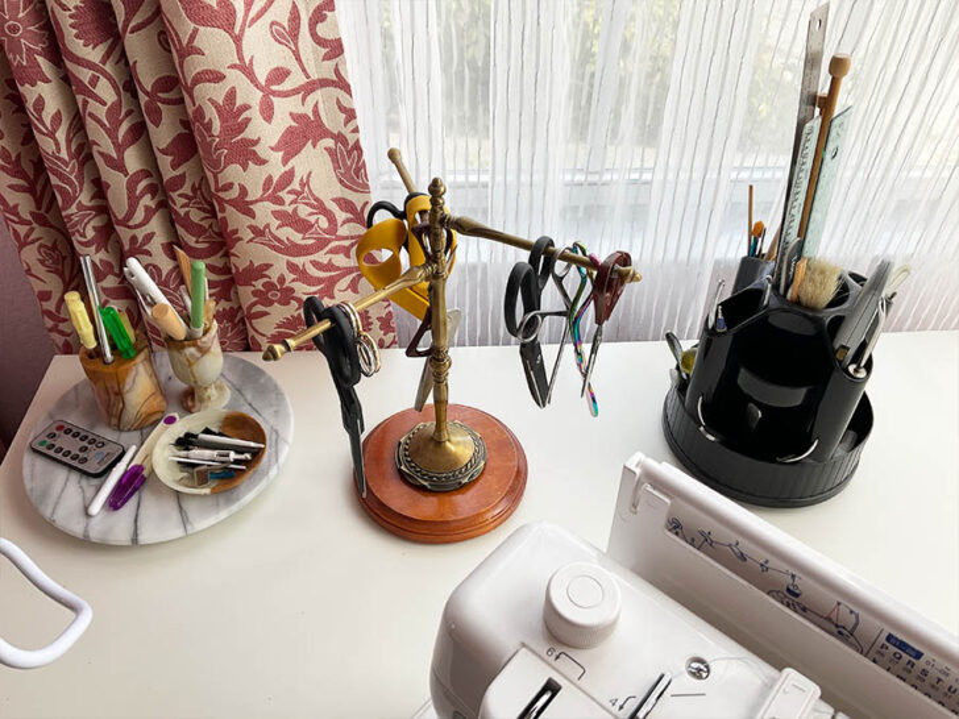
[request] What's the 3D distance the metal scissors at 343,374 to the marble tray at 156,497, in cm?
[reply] Straight line: 30.7 cm.
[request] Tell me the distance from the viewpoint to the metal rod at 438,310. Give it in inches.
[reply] Roughly 40.5 in.
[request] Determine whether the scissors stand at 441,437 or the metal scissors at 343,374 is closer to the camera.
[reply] Should be the metal scissors.
